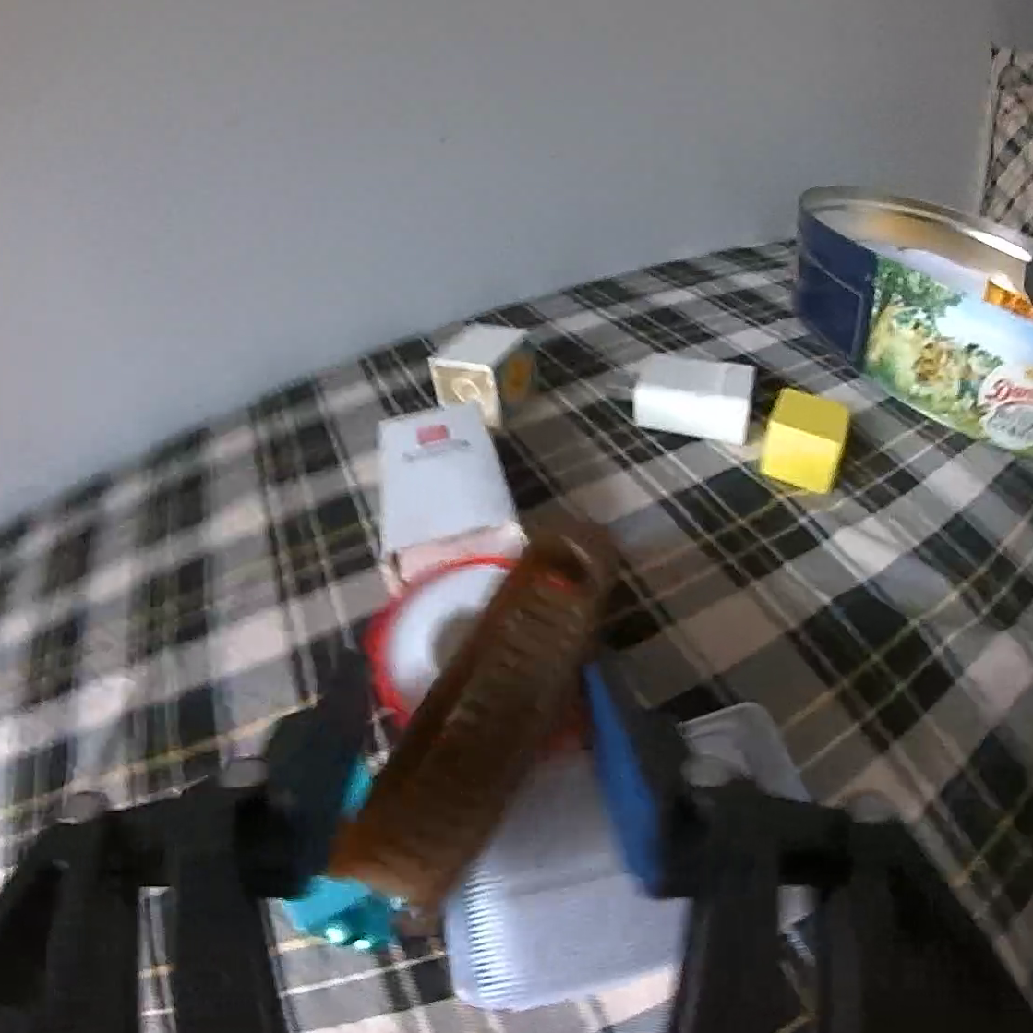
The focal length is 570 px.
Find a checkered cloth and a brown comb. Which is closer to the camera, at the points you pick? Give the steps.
Checkered cloth: at (72, 632), depth ≈ 19.7 cm
Brown comb: at (477, 732), depth ≈ 9.9 cm
Compare the depths: 9.9 < 19.7
Closer: brown comb
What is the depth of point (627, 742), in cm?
8.5
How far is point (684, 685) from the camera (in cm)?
14.2
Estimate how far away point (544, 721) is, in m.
0.102
